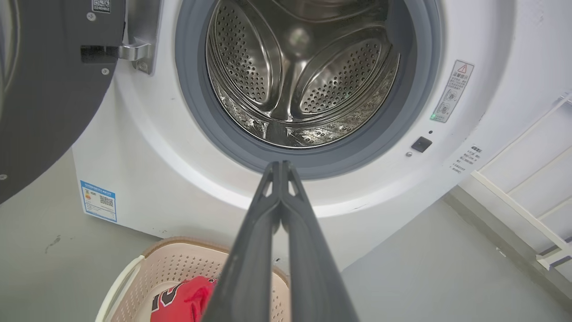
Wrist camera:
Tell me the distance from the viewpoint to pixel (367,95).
Approx. 26.8 inches.
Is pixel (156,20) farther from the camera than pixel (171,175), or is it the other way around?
Pixel (171,175).
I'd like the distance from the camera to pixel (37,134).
Approx. 8.9 inches.
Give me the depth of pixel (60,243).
Approx. 17.5 inches.
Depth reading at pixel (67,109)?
Approx. 9.3 inches.
